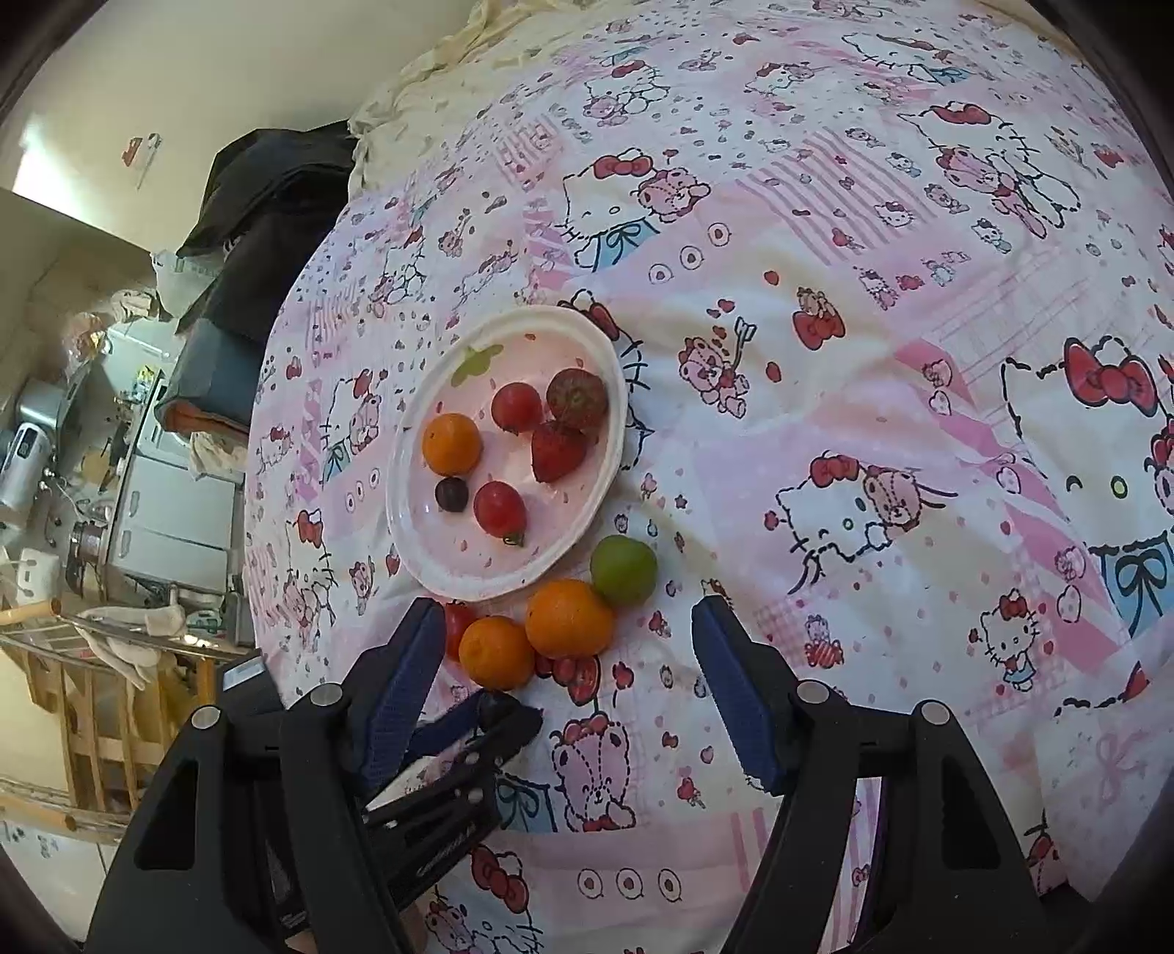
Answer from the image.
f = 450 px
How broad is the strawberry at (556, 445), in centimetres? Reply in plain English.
Width-wise, the strawberry at (556, 445) comes in at 3.2cm.
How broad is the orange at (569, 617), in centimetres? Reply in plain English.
Width-wise, the orange at (569, 617) comes in at 4.2cm.
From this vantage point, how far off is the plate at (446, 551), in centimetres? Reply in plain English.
The plate at (446, 551) lies at roughly 29.6cm from the camera.
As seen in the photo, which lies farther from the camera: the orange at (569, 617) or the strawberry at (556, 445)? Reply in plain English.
Seen from the camera, of the orange at (569, 617) and the strawberry at (556, 445) the further one is the strawberry.
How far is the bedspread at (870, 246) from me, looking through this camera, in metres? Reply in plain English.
Measured from the camera, the bedspread at (870, 246) is 0.163m away.
